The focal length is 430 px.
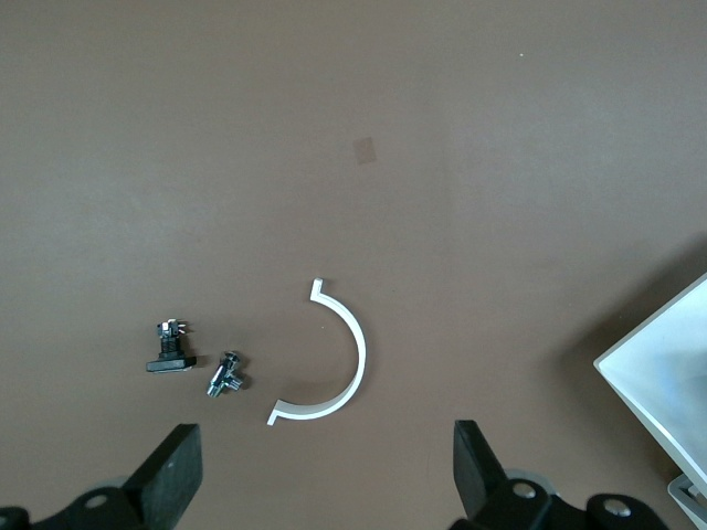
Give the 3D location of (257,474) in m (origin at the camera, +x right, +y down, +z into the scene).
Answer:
(-0.131, 0.271, 0.563)

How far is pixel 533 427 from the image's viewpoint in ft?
1.77

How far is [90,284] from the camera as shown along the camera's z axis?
552 millimetres

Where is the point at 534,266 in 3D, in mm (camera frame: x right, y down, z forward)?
(217, -4, 522)

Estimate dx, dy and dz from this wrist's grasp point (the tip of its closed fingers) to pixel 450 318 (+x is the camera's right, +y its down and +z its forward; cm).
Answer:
(12.6, -0.2, 36.9)

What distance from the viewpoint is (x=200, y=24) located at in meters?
0.52

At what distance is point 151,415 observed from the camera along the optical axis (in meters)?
0.56

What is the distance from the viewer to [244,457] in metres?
0.56

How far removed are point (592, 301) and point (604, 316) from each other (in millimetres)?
24

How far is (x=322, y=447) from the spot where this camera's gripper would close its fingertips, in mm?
428

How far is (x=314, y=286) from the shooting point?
0.53m

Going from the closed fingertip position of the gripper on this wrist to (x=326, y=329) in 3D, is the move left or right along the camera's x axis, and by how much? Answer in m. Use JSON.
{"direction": "left", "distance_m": 0.028}

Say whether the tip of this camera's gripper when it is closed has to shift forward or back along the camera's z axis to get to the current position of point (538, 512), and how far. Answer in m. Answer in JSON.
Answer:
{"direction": "back", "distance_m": 0.068}

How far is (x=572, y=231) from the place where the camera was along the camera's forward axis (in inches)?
20.32

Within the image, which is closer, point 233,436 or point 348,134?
point 348,134

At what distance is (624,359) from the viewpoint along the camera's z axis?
1.657ft

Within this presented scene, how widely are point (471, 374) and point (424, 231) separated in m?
0.19

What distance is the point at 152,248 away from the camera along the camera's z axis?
1.784 feet

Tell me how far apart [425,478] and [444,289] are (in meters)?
0.25

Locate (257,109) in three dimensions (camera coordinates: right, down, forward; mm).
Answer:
(-121, -196, 521)

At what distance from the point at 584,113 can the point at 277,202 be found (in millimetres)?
383

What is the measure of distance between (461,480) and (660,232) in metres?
0.51

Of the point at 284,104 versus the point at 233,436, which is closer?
the point at 284,104

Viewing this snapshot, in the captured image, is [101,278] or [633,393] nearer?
[633,393]

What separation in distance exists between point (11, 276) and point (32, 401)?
16.9 centimetres
